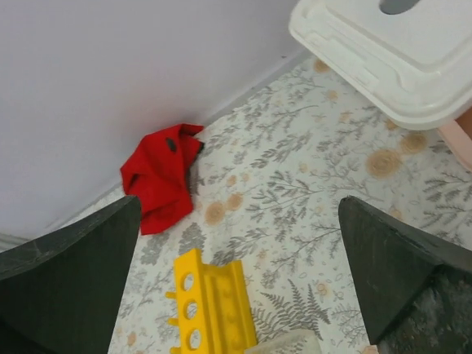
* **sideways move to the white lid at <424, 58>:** right: 136 millimeters
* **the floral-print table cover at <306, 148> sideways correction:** right: 92 millimeters
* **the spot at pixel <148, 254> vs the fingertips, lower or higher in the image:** lower
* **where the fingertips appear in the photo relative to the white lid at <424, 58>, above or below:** below
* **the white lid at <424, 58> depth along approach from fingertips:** 143 millimeters
